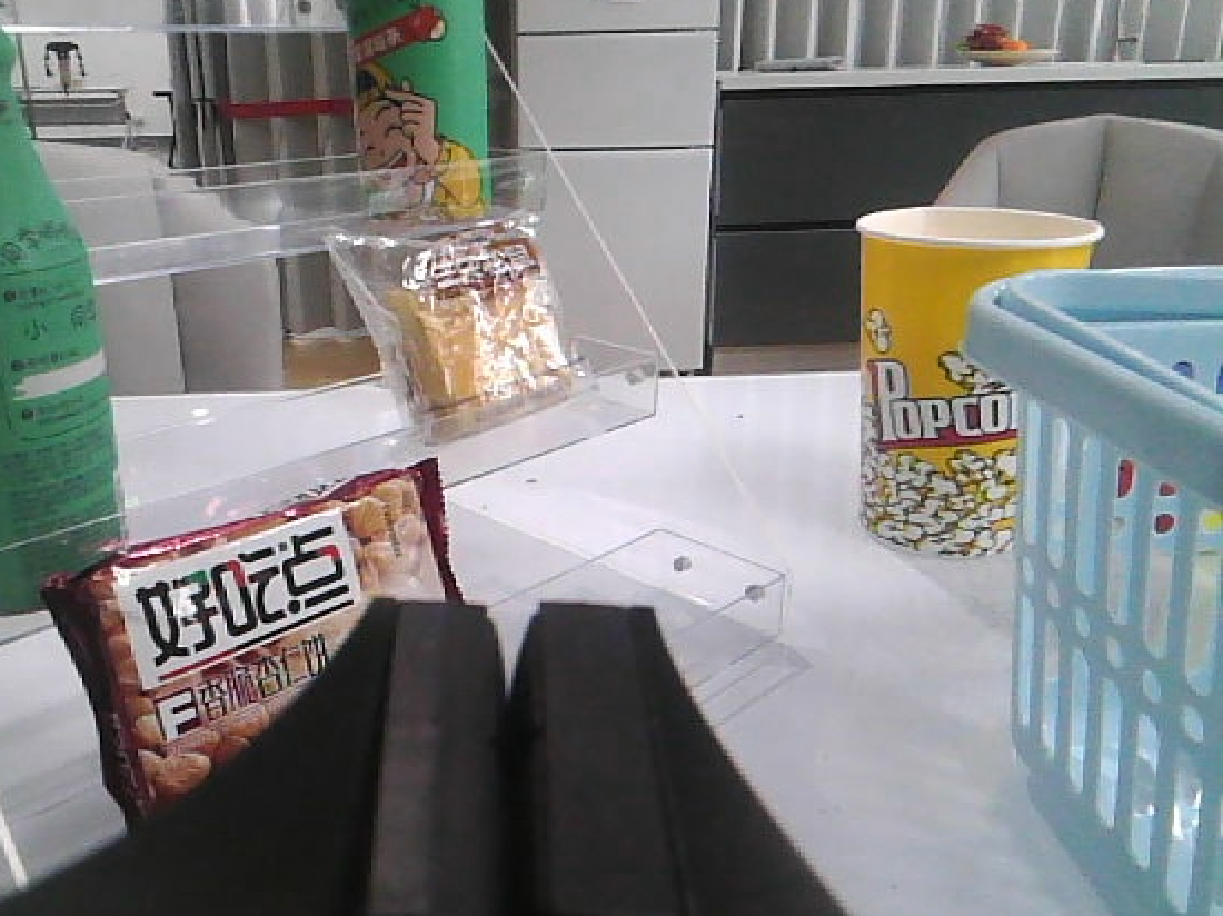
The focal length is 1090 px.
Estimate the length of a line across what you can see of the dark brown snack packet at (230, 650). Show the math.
Real size ≈ 13.1 cm
Endpoints: (91, 697), (451, 577)
Apparent size = sqrt((451 - 91)^2 + (697 - 577)^2) = 379 px
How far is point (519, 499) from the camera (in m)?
0.700
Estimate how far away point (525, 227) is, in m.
0.525
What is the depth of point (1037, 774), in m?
0.406
